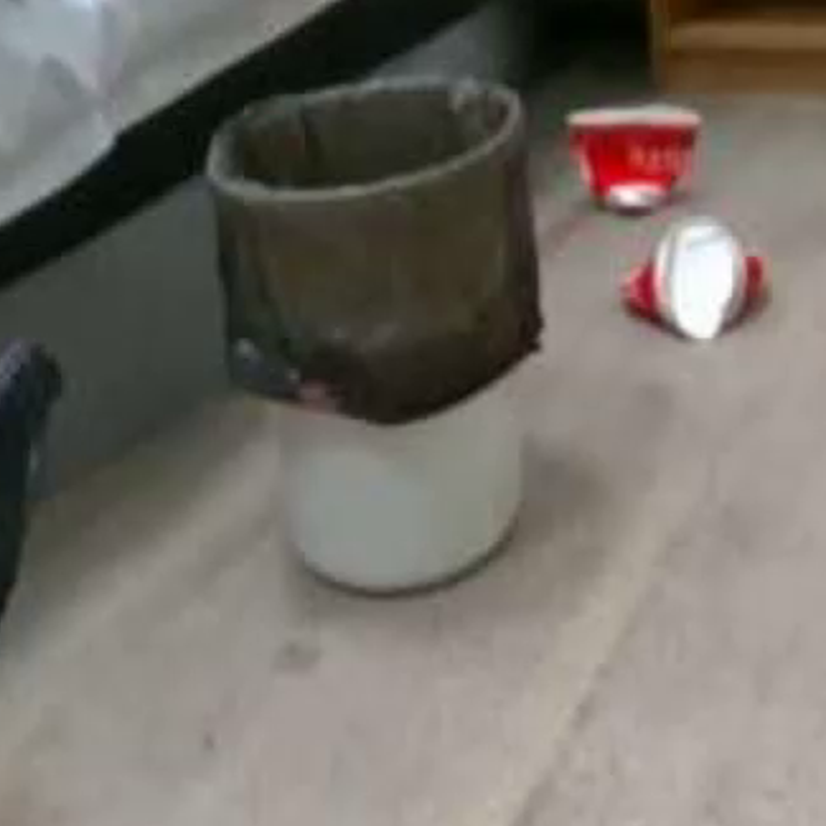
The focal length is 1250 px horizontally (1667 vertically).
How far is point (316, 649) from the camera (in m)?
0.94
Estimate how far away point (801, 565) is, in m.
0.95
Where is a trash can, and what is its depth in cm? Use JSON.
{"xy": [374, 202], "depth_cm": 85.7}
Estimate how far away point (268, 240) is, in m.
0.88
